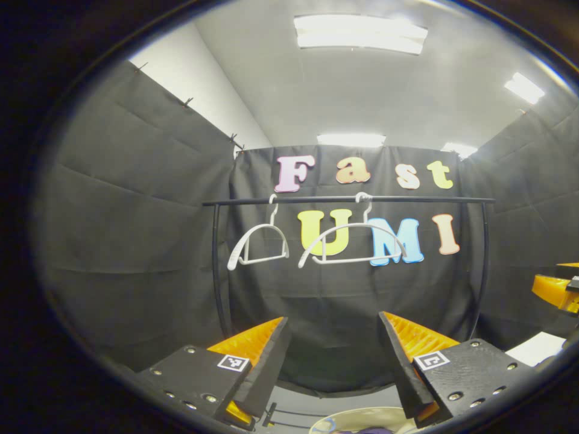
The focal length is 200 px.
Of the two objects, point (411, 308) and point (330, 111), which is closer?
point (411, 308)

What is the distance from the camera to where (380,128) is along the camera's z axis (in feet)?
7.699

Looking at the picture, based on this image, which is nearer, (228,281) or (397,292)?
(397,292)

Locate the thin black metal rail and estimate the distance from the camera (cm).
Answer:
(351, 199), 51.1 cm

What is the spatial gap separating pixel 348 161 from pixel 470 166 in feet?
3.214

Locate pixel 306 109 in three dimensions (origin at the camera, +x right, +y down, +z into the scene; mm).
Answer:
(159, -1739, 2355)

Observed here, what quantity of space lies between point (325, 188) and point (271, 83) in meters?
1.879

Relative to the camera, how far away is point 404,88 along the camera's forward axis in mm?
1441

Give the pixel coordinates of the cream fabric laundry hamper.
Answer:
(351, 417)

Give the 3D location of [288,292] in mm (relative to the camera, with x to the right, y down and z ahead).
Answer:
(-20, 488, 1028)

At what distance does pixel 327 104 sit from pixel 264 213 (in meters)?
2.002

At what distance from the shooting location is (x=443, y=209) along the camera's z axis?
975 mm

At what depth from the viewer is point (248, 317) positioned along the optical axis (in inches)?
42.61

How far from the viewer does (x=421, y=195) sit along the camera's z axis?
1095 mm

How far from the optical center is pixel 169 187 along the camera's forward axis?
0.937 m

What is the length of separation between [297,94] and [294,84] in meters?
0.205

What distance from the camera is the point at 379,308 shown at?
863mm

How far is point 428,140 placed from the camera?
2.166m

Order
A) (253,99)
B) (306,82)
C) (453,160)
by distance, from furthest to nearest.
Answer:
(253,99) > (306,82) > (453,160)
